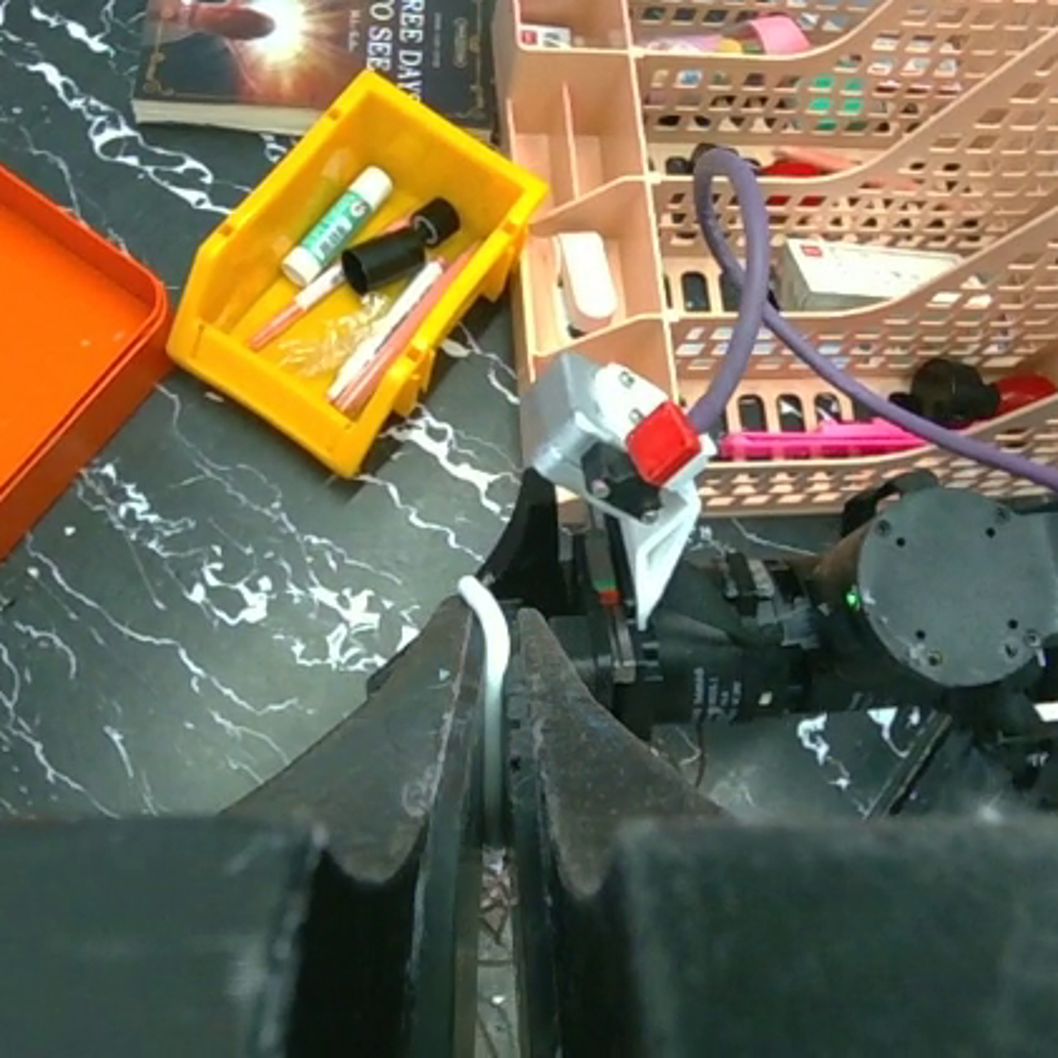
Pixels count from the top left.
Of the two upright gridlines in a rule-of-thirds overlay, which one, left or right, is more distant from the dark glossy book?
right
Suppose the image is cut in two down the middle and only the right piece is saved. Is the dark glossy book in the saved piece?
no
